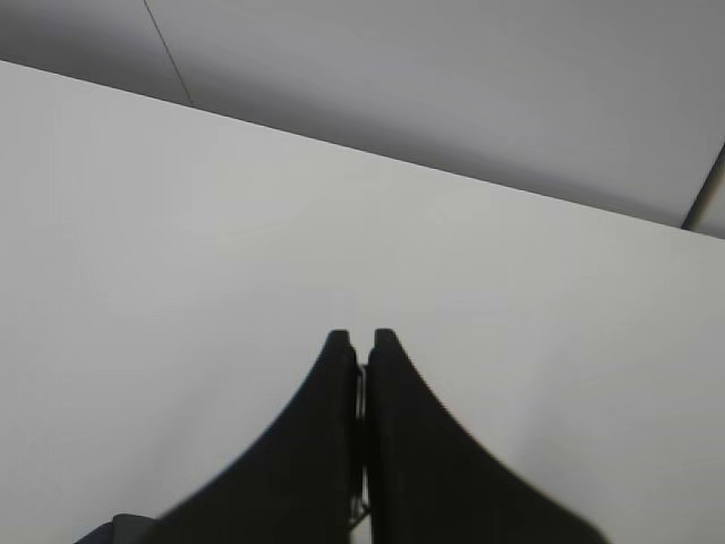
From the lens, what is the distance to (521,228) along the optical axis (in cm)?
32.9

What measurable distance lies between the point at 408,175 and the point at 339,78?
83 millimetres

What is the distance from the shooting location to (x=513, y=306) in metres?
0.302

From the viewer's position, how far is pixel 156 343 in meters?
0.324

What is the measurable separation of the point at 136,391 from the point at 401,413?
26.6cm

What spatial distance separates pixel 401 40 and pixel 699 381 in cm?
23.7

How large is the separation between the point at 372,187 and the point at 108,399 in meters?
0.200

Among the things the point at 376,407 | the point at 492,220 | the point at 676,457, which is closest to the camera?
the point at 376,407

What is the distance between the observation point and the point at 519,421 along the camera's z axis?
0.267 m

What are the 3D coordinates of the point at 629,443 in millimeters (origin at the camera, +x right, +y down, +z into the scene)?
(120, 87, 254)

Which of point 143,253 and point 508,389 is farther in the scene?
point 143,253

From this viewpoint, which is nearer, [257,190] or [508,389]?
[508,389]

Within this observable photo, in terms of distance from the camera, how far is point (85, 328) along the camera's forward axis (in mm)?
338

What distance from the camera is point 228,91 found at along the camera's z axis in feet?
1.526

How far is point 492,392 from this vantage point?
277 millimetres

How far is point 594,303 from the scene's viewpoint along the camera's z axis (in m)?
0.296

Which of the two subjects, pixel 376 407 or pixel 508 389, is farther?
pixel 508 389

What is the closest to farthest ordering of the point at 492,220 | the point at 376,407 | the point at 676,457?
the point at 376,407 < the point at 676,457 < the point at 492,220

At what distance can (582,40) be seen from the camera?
26.5 cm

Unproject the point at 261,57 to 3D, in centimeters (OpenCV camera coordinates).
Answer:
(-7.6, -14.2, 40.8)

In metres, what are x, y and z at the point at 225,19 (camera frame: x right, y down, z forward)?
(-0.098, -0.164, 0.395)

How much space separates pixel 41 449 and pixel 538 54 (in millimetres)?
331

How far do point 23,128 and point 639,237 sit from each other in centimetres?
47.1
